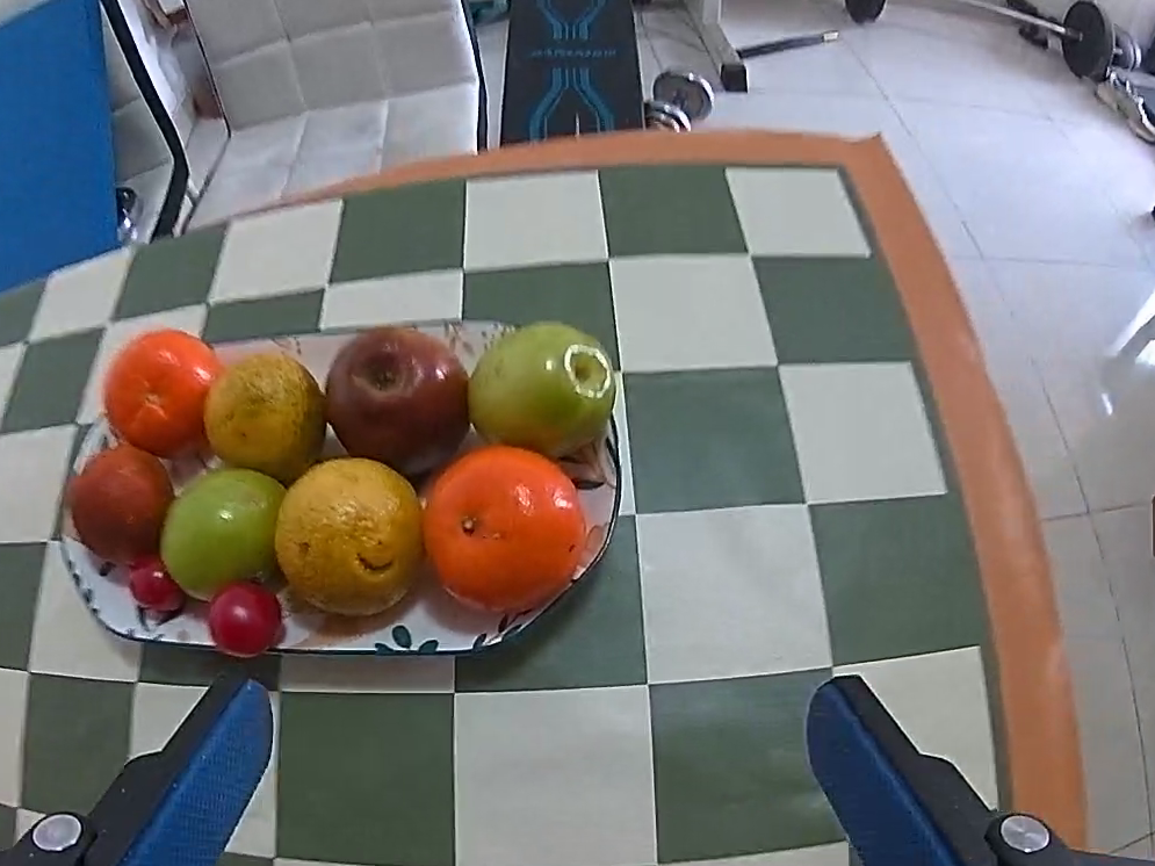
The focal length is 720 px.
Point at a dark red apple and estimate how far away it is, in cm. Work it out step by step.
Position in the image: (397, 398)
Endpoints: (326, 402), (468, 402)
Size in the image = 468 - 326 = 142 px
Real size ≈ 5.9 cm
Distance from the camera = focal length * real size / size in the image = 720 * 5.9 / 142 = 29.9 cm
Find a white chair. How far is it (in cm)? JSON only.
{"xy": [322, 8], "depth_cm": 80.4}
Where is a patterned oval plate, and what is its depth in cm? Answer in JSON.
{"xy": [601, 527], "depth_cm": 28.3}
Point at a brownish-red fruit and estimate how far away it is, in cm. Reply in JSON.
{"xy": [121, 502], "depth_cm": 27.6}
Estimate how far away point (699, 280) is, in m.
0.365
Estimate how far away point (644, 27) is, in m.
1.689
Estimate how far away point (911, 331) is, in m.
0.341
